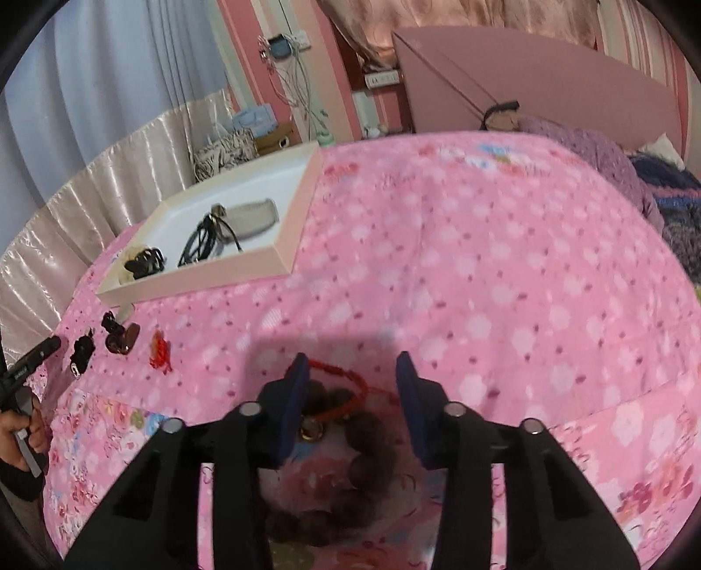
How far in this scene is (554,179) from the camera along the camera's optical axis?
21.4cm

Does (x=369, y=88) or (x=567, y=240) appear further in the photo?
(x=369, y=88)

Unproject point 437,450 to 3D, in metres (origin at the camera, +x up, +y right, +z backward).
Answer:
(-0.045, 0.024, -0.062)

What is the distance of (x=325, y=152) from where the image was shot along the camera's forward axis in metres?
0.38

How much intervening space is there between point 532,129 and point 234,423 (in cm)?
102.5

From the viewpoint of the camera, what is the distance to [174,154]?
25.12 inches

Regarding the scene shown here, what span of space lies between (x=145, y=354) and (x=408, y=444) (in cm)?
24.2

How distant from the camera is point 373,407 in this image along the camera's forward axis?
12.9 centimetres

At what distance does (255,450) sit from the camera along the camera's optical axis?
61 millimetres

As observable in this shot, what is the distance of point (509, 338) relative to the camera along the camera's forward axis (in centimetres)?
13.0

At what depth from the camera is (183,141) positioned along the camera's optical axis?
0.66 metres

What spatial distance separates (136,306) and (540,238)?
0.43 metres

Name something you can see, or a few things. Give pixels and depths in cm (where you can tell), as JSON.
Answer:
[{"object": "white tray", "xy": [197, 280], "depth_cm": 22.7}, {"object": "beige-strapped watch", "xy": [254, 215], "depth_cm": 25.1}, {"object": "red cord bracelet", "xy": [345, 379]}, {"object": "black cord bracelet", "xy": [202, 239]}, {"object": "brown bead bracelet", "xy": [363, 443]}]

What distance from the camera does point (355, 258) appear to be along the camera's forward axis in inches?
8.22

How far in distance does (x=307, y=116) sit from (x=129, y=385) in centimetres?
125.2

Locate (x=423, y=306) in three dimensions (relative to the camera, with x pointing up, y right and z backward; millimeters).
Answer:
(-12, 44, -160)

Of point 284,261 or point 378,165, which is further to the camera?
point 378,165

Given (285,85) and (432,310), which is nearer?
(432,310)
